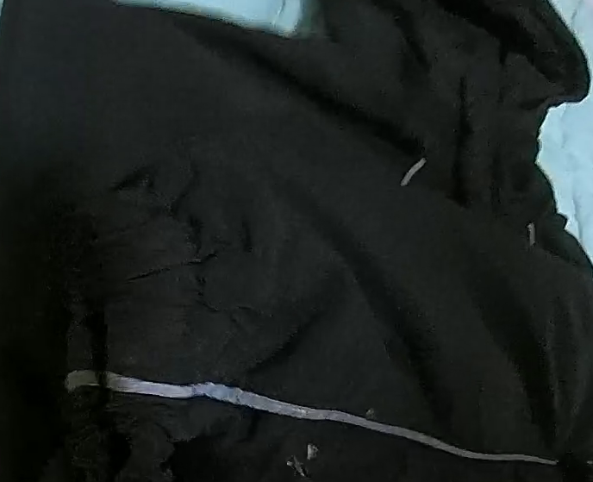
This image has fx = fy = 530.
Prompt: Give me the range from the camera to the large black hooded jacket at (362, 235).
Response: Around 194 mm.

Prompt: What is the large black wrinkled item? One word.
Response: Jacket

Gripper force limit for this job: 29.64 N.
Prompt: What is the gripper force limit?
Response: 29.64 N

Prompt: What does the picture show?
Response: A dark, wrinkled garment with a thin pale stripe across it is spread out over a light bluish surface.

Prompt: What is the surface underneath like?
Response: Light, bluish surface

